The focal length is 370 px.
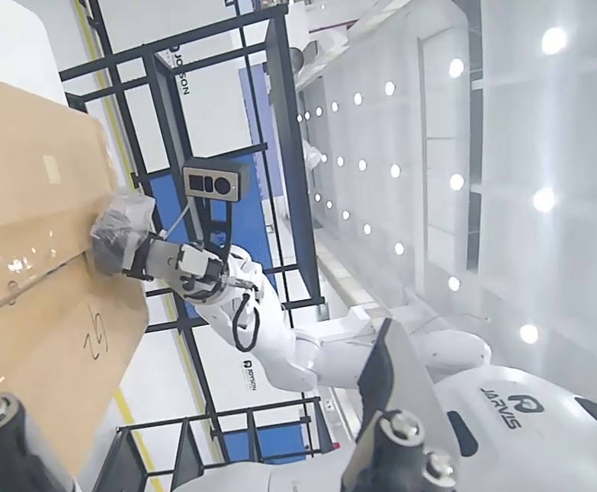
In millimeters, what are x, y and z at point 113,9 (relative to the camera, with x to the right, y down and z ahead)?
(-1277, -1686, 2566)

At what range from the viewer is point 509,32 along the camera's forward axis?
17.273ft

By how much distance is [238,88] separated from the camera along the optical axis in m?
2.949

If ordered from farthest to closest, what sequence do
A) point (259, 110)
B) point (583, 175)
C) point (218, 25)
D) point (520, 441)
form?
point (583, 175)
point (259, 110)
point (218, 25)
point (520, 441)

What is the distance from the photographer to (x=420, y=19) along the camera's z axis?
6.011 metres

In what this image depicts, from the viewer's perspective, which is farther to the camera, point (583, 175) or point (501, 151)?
point (501, 151)

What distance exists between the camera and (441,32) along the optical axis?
5817 millimetres

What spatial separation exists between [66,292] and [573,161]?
559.2cm

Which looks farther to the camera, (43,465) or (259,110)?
(259,110)

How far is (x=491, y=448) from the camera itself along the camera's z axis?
0.416m

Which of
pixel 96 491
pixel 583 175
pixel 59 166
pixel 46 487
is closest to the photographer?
pixel 46 487

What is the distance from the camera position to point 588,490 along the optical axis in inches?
14.35

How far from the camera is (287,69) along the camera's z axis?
99.8 centimetres

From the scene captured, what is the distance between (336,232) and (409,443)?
6694 millimetres

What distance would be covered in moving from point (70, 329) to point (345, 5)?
22.119ft

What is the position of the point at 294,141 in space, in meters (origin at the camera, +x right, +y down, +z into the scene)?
(-0.015, -0.275, 1.050)

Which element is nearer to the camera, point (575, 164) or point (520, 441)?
point (520, 441)

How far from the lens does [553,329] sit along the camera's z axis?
15.849ft

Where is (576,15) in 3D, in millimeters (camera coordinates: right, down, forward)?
(2828, -2347, 4569)

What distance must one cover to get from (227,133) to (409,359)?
3.111 metres

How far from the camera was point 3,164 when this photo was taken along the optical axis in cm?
21.5

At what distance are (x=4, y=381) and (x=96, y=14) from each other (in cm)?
320.1

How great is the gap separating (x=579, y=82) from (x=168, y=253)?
5.591 metres
